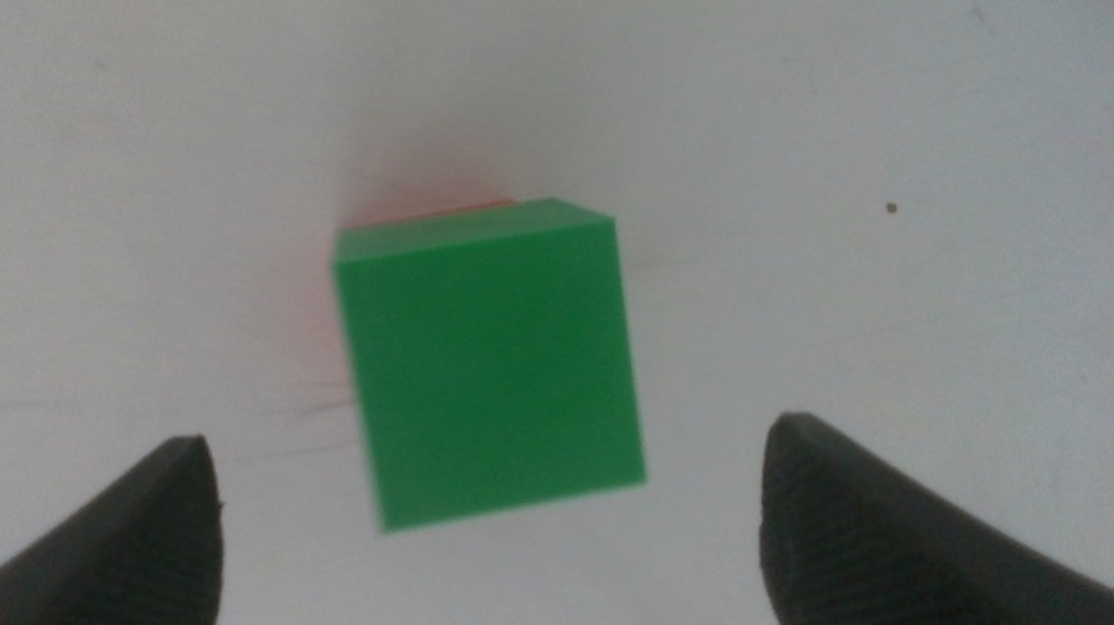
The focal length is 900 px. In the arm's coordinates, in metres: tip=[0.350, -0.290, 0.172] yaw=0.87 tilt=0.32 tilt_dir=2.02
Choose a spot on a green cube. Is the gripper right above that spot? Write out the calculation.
Green cube: pixel (491, 365)
Spot straight below the gripper: (475, 416)
Error right in the image ≈ 0.003 m
Error up in the image ≈ 0.009 m
Image right, in the arm's axes = (cos(yaw), sin(yaw)) = (cos(0.87), sin(0.87)) = (0.645, 0.764)
Image up, in the arm's axes = (-sin(yaw), cos(yaw)) = (-0.764, 0.645)
Move = error right * image right + error up * image up = 0.003 * (0.645, 0.764) + 0.009 * (-0.764, 0.645) = (-0.005, 0.008) m
Goal = tip + move = (0.350, -0.290) + (-0.005, 0.008) = (0.345, -0.282) m
Length of the move = sqrt((-0.005)^2 + 0.008^2) = 0.009 m
Lined up (within 0.02 m)? 0.009 < 0.02, so yes
